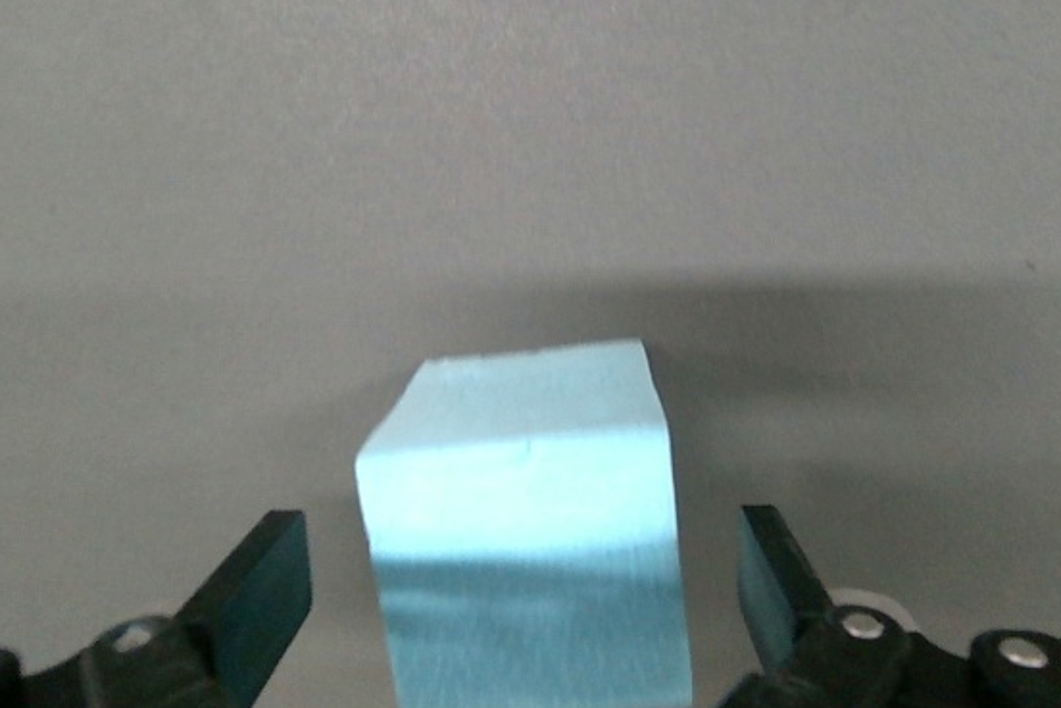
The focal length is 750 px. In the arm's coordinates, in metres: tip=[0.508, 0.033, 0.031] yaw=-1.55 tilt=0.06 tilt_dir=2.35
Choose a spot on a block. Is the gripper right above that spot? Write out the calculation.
Block: pixel (525, 555)
Where the gripper would land: (526, 557)
Error right in the picture ≈ 0.003 m
Error up in the picture ≈ 0.015 m
Picture right, in the arm's axes = (cos(yaw), sin(yaw)) = (cos(-1.55), sin(-1.55)) = (0.021, -1.000)
Picture up, in the arm's axes = (-sin(yaw), cos(yaw)) = (1.000, 0.021)
Move = error right × picture right + error up × picture up = 0.003 × (0.021, -1.000) + 0.015 × (1.000, 0.021) = (0.015, -0.003) m
New position = tip + move = (0.508, 0.033) + (0.015, -0.003) = (0.523, 0.030) m
Length of the move = √(0.015² + (-0.003)²) = 0.015 m
Lined up (within 0.02 m)? 0.015 < 0.02, so yes
